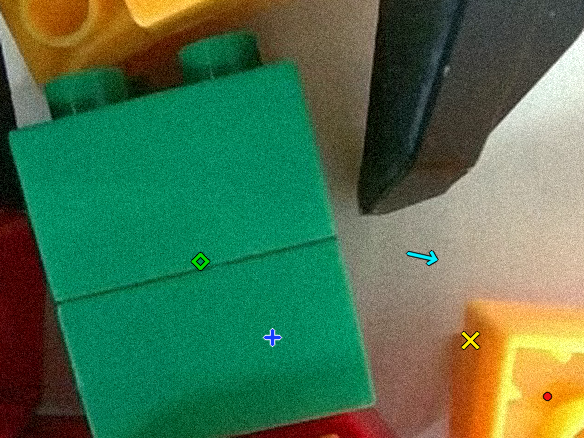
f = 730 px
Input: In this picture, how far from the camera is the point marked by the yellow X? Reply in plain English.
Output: Relative to the camera, the point marked by the yellow X sits at a depth of 0.101 m.
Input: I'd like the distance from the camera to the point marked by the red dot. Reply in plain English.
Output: Measured from the camera, the point marked by the red dot is 0.092 m away.
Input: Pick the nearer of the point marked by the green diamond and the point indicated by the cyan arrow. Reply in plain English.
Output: When the point marked by the green diamond and the point indicated by the cyan arrow are compared by distance to the camera, the closer is the point marked by the green diamond.
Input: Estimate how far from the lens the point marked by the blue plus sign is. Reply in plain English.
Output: The estimated depth of the point marked by the blue plus sign from the camera is 0.085 m.
